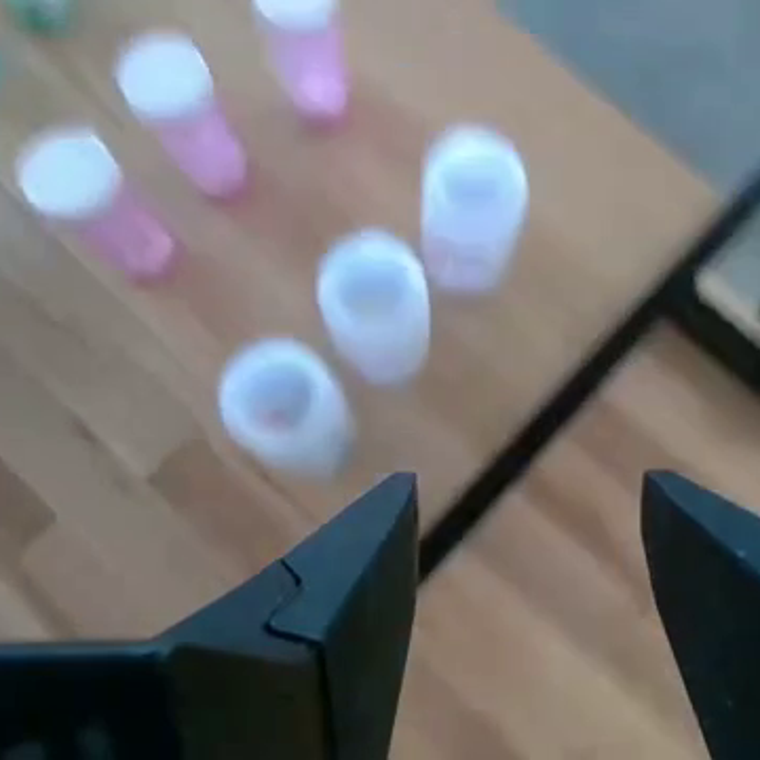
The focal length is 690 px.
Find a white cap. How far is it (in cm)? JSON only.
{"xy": [70, 178], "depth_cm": 19.8}
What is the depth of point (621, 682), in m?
0.379
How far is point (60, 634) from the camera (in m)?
0.358
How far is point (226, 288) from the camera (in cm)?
26.0
